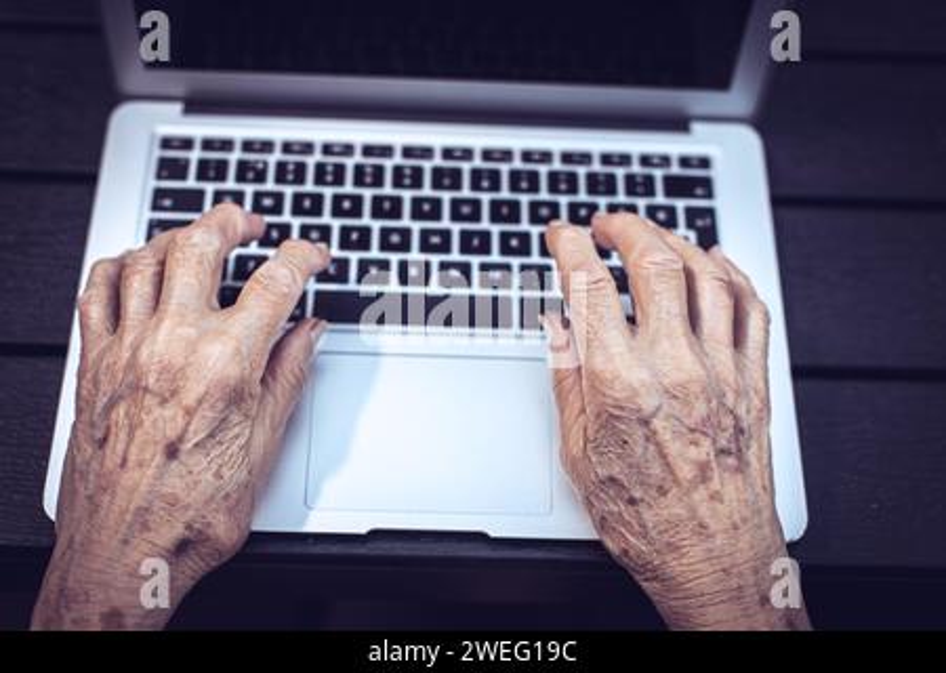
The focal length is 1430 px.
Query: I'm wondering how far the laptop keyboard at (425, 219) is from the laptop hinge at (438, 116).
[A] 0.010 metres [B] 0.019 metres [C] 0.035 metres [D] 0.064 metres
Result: [D] 0.064 metres
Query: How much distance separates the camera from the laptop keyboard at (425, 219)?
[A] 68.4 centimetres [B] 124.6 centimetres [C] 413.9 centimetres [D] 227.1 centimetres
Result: [A] 68.4 centimetres
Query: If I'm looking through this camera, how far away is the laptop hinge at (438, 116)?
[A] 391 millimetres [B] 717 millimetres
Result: [B] 717 millimetres
